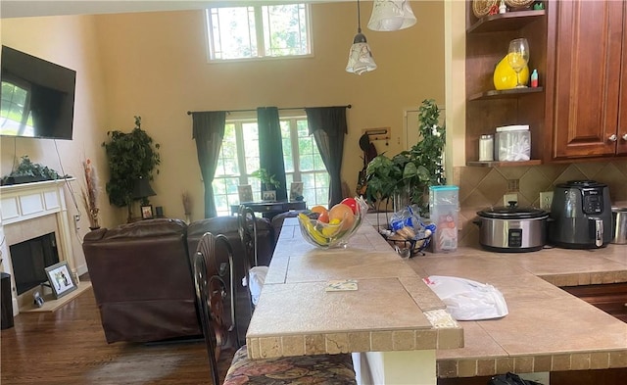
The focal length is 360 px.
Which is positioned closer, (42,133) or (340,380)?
(340,380)

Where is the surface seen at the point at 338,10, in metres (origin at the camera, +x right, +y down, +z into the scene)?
(0.42, -3.08, 6.07)

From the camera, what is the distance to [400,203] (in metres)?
1.88

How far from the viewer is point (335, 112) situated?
20.2 feet

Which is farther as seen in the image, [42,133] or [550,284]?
[42,133]

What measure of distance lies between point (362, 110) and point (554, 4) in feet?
15.2

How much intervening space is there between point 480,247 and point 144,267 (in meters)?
2.19

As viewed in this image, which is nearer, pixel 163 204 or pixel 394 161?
pixel 394 161

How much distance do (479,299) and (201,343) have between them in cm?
225

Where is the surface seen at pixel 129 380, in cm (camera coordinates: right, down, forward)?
(-118, 120, 230)

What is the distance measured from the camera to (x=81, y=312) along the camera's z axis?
3.45m

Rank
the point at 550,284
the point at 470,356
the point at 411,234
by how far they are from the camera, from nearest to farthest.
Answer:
the point at 470,356, the point at 550,284, the point at 411,234

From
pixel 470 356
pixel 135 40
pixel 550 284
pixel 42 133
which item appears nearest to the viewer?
pixel 470 356

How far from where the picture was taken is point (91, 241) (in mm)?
2496

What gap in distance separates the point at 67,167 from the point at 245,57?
127 inches

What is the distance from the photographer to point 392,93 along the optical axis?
6.22 m

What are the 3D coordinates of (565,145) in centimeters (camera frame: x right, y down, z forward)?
(119, -22, 169)

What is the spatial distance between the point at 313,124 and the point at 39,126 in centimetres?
375

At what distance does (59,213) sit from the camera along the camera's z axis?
4.34 m

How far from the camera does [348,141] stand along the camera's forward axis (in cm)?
628

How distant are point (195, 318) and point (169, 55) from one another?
16.6ft

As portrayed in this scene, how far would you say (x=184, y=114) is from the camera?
20.5 ft

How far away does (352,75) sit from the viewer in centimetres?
616
